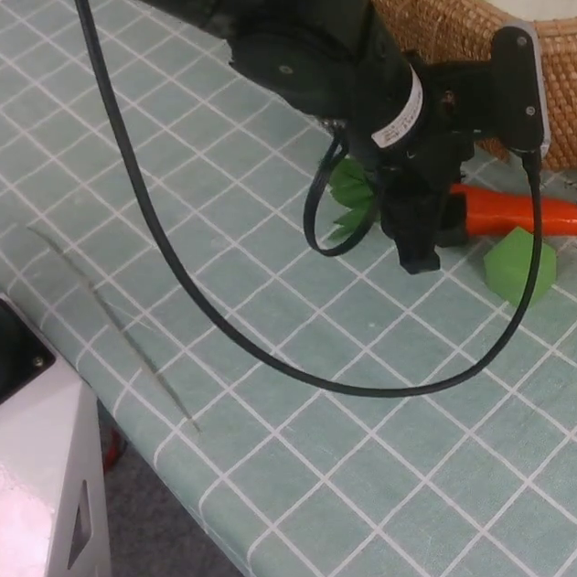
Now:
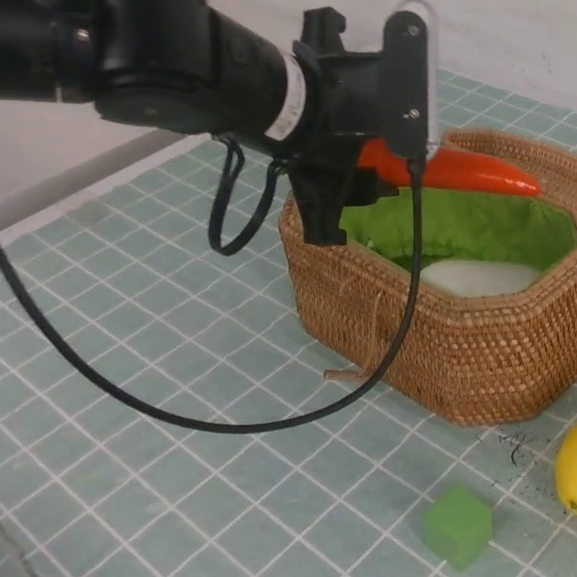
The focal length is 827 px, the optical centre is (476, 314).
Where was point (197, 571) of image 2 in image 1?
[264, 304]
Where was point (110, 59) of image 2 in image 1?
moved
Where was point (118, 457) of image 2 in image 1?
[177, 194]
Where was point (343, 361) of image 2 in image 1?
hidden
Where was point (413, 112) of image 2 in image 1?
moved
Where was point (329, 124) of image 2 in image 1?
moved
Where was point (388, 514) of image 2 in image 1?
[449, 256]
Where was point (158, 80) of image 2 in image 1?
moved
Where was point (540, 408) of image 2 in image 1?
out of view
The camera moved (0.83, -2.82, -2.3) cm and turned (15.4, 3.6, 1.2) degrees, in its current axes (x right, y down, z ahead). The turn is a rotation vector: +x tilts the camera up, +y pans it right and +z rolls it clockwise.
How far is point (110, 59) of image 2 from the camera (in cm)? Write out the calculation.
In image 1: it moved, so can't triangulate
Depth by eye ≈ 35.2 cm
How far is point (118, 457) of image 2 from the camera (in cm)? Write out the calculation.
In image 1: (177, 194)
Lens distortion: small
Without the rotation = (177, 194) rotated by (-15.4, -3.6, -1.2) degrees = (117, 425)
Disparity in y = 425 - 457 = -32 px
Pixels from centre = 425 - 314 = 111 px
Depth = (focal length × move down - pixels from centre × move ahead) / disparity = (827 × (-2.82) - 111 × (-2.3)) / (-32) = (-2332.14 - (-255.3)) / (-32) = -2076.84 / (-32) = 64.9 cm
